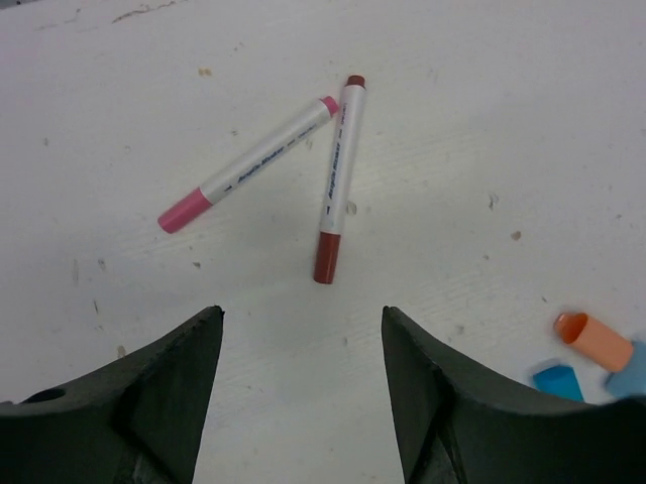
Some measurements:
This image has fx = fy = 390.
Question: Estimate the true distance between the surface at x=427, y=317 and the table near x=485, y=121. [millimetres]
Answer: 127 mm

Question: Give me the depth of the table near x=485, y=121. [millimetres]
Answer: 242 mm

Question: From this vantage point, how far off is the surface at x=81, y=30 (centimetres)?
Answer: 21.8 cm

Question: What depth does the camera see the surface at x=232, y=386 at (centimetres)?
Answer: 24.4 cm

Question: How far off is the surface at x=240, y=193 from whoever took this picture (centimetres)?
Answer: 23.3 cm

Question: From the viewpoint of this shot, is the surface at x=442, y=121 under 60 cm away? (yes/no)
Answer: yes

